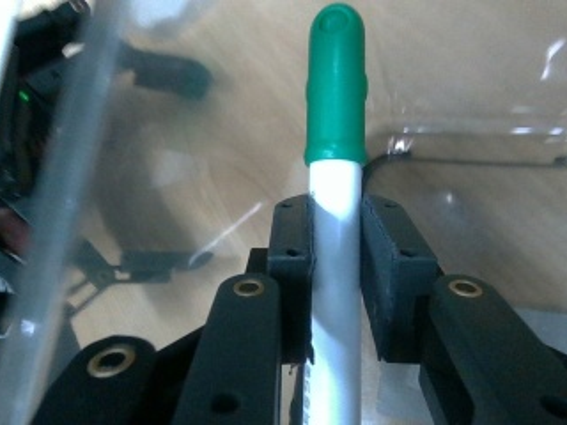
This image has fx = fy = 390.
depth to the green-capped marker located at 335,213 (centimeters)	9
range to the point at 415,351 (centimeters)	7
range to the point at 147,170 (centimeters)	23
